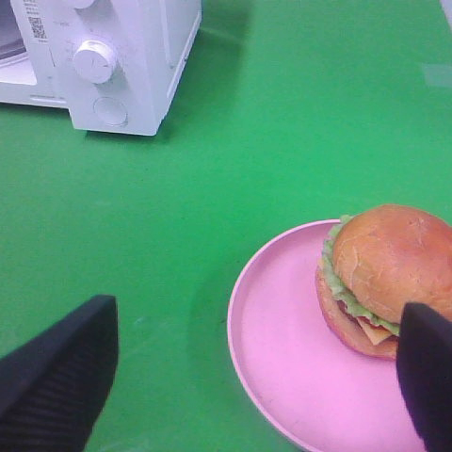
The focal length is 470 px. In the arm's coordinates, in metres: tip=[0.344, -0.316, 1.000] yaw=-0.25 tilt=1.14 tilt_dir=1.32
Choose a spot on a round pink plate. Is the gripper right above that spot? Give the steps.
Round pink plate: pixel (282, 358)
Spot straight below the gripper: below the image
Error right in the image: about 0.020 m
Error up in the image: about 0.111 m
Image right, in the arm's axes = (cos(yaw), sin(yaw)) = (cos(-0.25), sin(-0.25)) = (0.969, -0.247)
Image up, in the arm's axes = (-sin(yaw), cos(yaw)) = (0.247, 0.969)
Move = error right * image right + error up * image up = 0.020 * (0.969, -0.247) + 0.111 * (0.247, 0.969) = (0.047, 0.103) m
Goal = tip + move = (0.344, -0.316) + (0.047, 0.103) = (0.391, -0.213) m
Distance to move = sqrt(0.047^2 + 0.103^2) = 0.113 m
Lined up (within 0.02 m)? 0.113 >= 0.02, so no
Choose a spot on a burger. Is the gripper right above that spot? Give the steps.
Burger: pixel (398, 276)
Spot straight below the gripper: below the image
Error right in the image: about 0.093 m
Error up in the image: about 0.123 m
Image right, in the arm's axes = (cos(yaw), sin(yaw)) = (cos(-0.25), sin(-0.25)) = (0.969, -0.247)
Image up, in the arm's axes = (-sin(yaw), cos(yaw)) = (0.247, 0.969)
Move = error right * image right + error up * image up = 0.093 * (0.969, -0.247) + 0.123 * (0.247, 0.969) = (0.120, 0.096) m
Goal = tip + move = (0.344, -0.316) + (0.120, 0.096) = (0.464, -0.220) m
Distance to move = sqrt(0.120^2 + 0.096^2) = 0.154 m
Lined up (within 0.02 m)? 0.154 >= 0.02, so no
